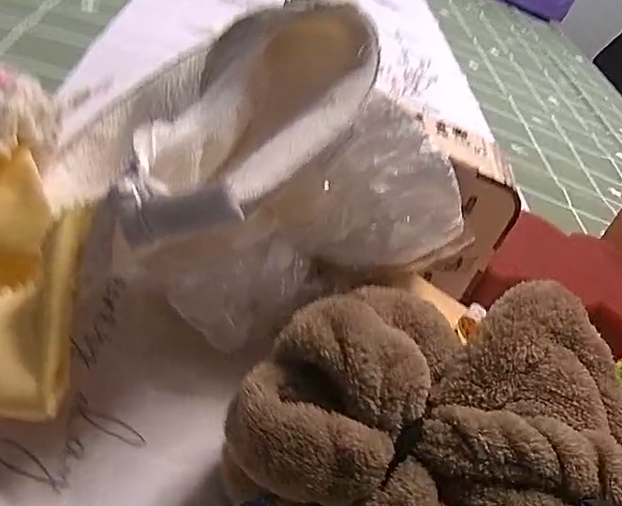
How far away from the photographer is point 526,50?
0.853m

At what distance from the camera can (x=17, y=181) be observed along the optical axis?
229mm

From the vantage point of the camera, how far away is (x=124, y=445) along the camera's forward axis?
7.88 inches

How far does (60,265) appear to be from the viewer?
0.571 ft

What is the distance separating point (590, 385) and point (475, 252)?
0.114 meters

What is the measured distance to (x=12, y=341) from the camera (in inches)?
7.01

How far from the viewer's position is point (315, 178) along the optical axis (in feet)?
0.688

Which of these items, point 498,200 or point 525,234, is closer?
point 498,200

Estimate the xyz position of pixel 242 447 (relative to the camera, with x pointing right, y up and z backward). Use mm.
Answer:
(-18, -48, -171)

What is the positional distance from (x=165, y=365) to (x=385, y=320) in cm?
8.4

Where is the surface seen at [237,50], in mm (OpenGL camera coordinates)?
(-22, 59, -197)

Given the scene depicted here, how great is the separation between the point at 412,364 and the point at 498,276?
13.2cm

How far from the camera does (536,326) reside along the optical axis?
0.597ft

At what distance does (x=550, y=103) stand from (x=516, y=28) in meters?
0.316

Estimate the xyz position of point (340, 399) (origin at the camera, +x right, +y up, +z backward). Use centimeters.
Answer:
(0.7, -3.7, -17.5)

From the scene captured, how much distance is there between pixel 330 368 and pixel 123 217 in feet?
0.209

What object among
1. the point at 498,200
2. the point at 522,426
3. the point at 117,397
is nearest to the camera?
the point at 522,426

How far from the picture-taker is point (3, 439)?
0.610 ft

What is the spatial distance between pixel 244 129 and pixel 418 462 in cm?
10.2

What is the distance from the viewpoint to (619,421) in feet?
0.581

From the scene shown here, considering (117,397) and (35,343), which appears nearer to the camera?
(35,343)

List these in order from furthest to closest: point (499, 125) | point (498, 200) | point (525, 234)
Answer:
point (499, 125) > point (525, 234) > point (498, 200)

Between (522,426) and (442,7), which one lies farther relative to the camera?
(442,7)
